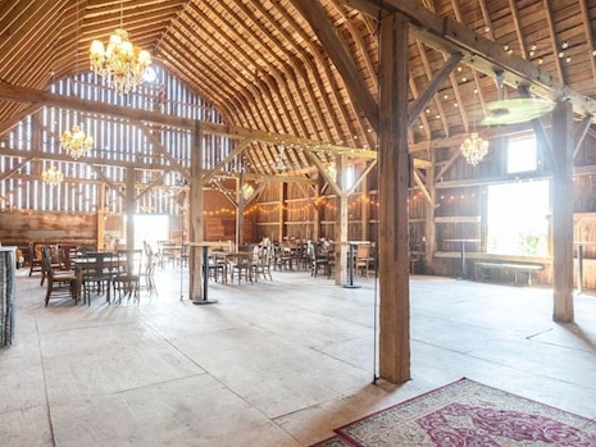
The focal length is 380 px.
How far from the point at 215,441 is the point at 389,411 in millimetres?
1091

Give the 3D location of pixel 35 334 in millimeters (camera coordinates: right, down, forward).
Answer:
(-2889, 1234, 4315)

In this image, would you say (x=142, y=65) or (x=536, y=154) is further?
(x=536, y=154)

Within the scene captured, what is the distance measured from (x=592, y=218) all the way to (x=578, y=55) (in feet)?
11.5

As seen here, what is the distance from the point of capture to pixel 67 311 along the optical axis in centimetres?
560

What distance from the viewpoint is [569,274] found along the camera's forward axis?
16.4 ft

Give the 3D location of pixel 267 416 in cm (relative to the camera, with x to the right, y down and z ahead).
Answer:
(-19, 121, 237)

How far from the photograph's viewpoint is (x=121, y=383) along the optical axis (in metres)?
2.91

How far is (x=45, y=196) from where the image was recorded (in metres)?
15.5

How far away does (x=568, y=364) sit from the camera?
332 centimetres

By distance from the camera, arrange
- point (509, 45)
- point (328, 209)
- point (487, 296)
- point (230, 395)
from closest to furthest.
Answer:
point (230, 395), point (487, 296), point (509, 45), point (328, 209)

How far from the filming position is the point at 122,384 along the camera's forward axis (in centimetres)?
289

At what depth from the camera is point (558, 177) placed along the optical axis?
518 cm

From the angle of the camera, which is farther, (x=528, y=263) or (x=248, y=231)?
(x=248, y=231)

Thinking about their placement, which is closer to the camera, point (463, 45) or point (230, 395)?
point (230, 395)

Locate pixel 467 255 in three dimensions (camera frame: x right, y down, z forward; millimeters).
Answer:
(4708, 896, 10427)

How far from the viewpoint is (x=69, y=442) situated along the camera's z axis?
2.08m

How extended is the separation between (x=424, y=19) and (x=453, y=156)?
8.29 m

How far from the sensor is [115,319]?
511 cm

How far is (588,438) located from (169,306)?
5.38m

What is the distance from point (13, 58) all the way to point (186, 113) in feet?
35.6

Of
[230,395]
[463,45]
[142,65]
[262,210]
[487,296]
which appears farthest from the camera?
[262,210]

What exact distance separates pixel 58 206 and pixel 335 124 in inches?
455
